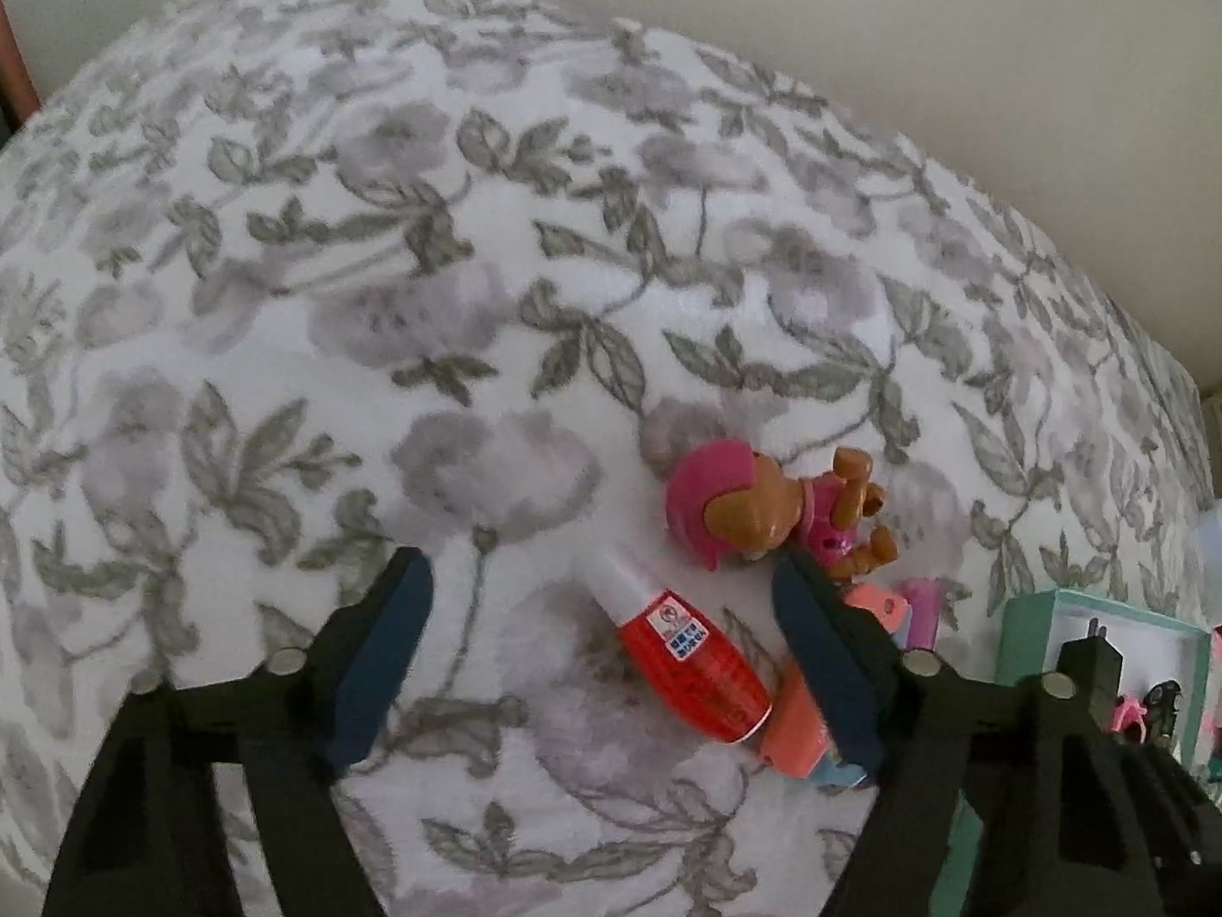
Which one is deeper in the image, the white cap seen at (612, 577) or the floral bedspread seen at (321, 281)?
floral bedspread
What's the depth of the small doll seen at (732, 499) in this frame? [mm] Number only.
142
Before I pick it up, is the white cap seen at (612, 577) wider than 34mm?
no
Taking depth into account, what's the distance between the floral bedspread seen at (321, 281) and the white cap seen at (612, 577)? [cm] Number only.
16.0
